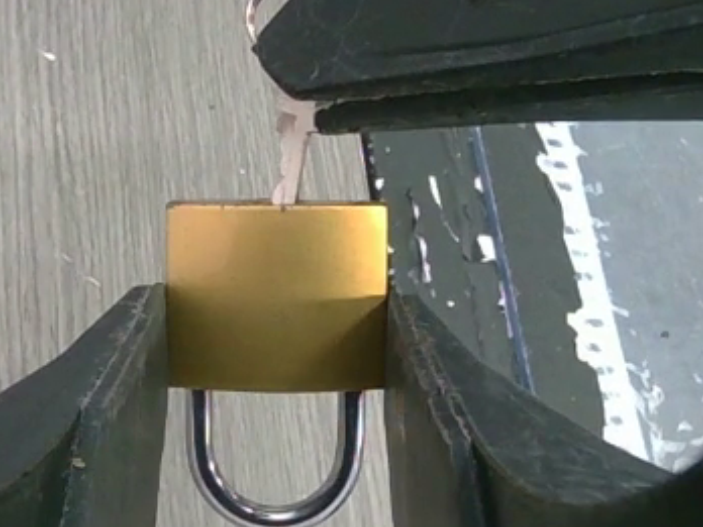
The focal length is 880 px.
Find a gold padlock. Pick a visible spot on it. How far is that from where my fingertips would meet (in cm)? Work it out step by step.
Where the fingertips would meet: at (267, 312), depth ≈ 14.9 cm
Gold padlock: at (277, 267), depth ≈ 14.2 cm
Forward = object depth − fingertip depth = 14.2 − 14.9 = -0.7 cm
Right of the fingertips ≈ 0.2 cm
Down from the fingertips ≈ -0.8 cm
Total distance = √(forward² + right² + down²) = √((-0.7)² + 0.2² + (-0.8)²) = 1.1 cm
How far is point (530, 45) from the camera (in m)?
0.119
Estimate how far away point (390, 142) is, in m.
0.364
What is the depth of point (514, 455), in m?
0.079
